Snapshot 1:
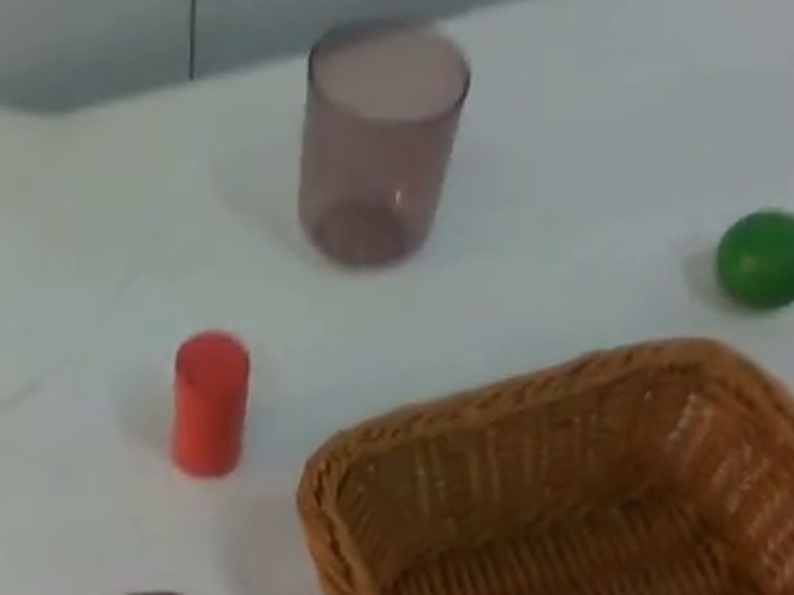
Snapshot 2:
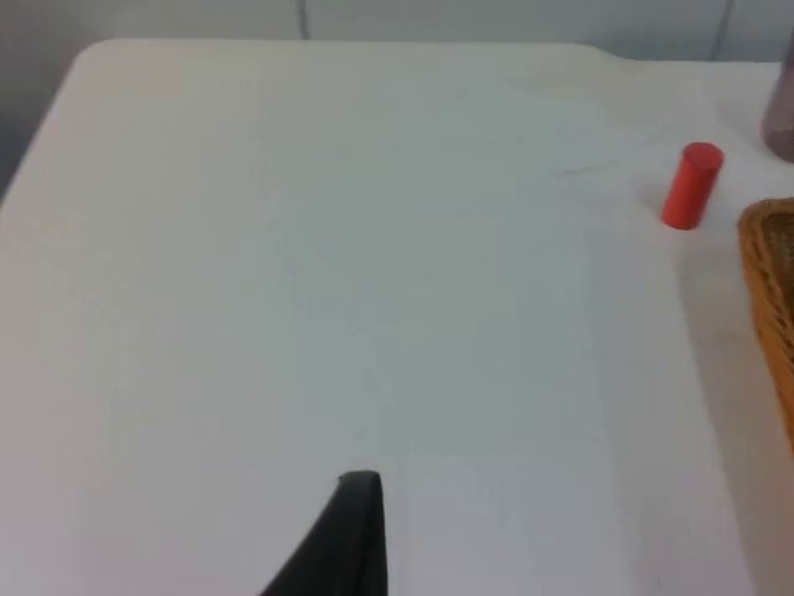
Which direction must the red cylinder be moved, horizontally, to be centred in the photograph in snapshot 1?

right

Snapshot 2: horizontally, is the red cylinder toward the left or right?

right

